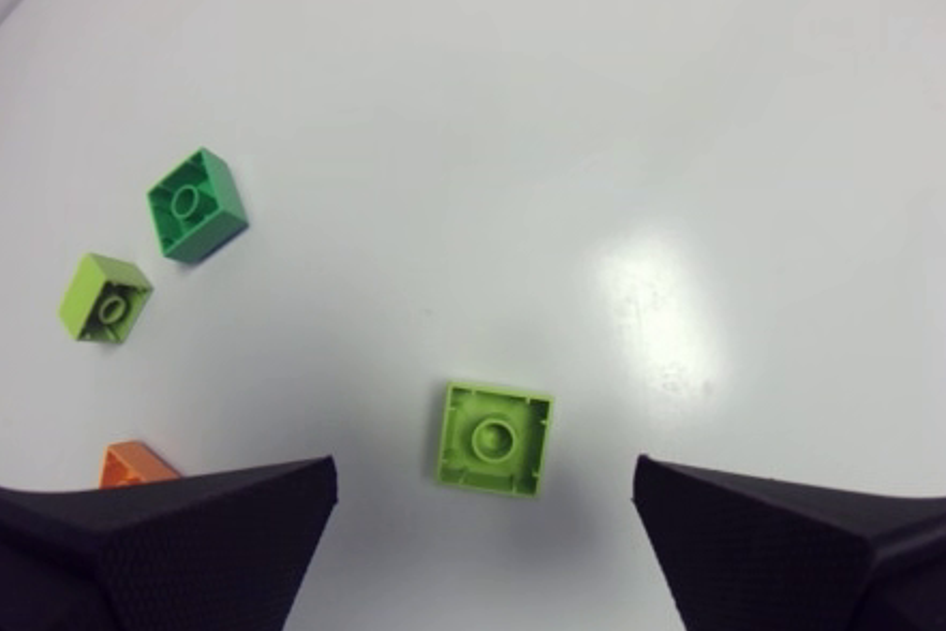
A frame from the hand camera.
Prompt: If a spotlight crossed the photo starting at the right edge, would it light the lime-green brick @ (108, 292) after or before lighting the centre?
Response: after

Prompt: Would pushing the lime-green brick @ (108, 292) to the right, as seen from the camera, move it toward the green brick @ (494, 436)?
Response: yes

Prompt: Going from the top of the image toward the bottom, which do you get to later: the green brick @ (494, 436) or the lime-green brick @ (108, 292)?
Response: the green brick

